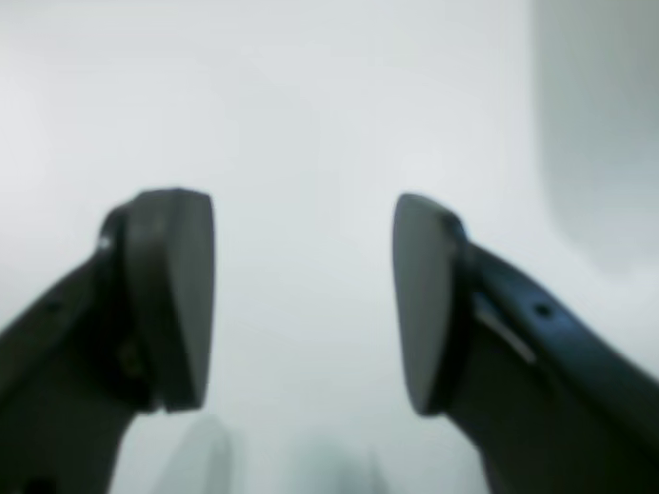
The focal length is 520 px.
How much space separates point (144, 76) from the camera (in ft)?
0.641

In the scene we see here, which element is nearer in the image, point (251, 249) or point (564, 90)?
point (251, 249)

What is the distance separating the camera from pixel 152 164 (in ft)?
0.601

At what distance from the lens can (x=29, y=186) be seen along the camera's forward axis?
0.555ft

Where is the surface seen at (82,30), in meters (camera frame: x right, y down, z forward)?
(-0.094, -0.082, 0.196)

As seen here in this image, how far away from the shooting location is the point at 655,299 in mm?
219

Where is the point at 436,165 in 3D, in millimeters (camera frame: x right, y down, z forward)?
(43, -33, 214)

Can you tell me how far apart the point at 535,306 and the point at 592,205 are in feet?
0.564

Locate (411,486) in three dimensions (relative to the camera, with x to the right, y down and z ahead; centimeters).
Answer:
(2.6, 7.8, 16.7)

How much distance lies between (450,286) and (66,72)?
0.170 metres

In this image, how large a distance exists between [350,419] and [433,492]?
0.036 metres

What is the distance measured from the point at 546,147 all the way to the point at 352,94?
0.287 ft

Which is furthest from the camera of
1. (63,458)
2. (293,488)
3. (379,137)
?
(379,137)

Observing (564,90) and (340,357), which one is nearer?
(340,357)

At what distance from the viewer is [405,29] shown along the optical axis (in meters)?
0.236

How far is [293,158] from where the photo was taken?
0.199 meters

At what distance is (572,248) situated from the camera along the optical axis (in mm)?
217

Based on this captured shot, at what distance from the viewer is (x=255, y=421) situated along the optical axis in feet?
0.530

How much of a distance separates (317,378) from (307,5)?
157 millimetres

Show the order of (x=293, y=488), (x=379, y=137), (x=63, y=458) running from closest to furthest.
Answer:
(x=63, y=458)
(x=293, y=488)
(x=379, y=137)

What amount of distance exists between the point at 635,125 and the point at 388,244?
0.471 feet

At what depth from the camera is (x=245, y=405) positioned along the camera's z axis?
0.532ft
